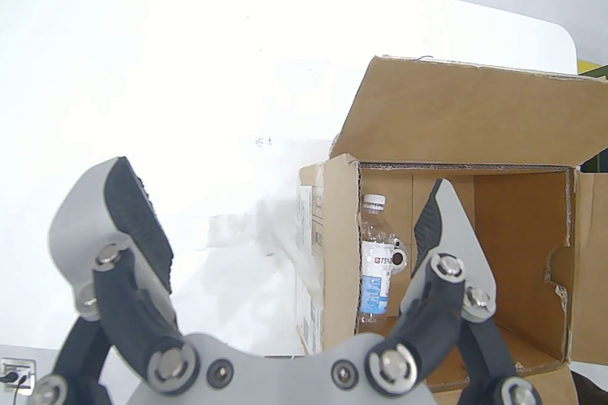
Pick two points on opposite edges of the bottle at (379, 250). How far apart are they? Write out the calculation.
True span: about 17.5 cm
Edges: (378, 324), (380, 195)
Apparent span = sqrt((380 - 378)^2 + (324 - 195)^2) = 129 px
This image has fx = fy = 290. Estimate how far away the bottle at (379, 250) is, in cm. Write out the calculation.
Depth = focal length * true span / apparent span = 290 * 17.5 / 129 = 39.3 cm
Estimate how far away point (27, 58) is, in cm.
39.2
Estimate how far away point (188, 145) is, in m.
0.424
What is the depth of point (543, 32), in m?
0.520
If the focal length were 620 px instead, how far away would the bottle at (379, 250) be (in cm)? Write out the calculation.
Depth = focal length * true span / apparent span = 620 * 17.5 / 129 = 84.1 cm
